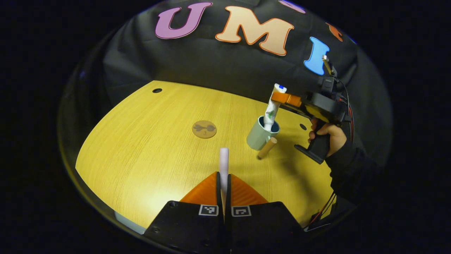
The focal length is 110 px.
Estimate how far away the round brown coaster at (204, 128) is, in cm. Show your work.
True span ≈ 8.9 cm
Edges: (192, 129), (216, 129)
Span in the image = 216 - 192 = 24 px
Depth = focal length × true span / span in the image = 110 × 8.9 / 24 = 40.8 cm
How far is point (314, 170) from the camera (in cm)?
36.0
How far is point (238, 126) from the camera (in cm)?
46.0
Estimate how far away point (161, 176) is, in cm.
23.4
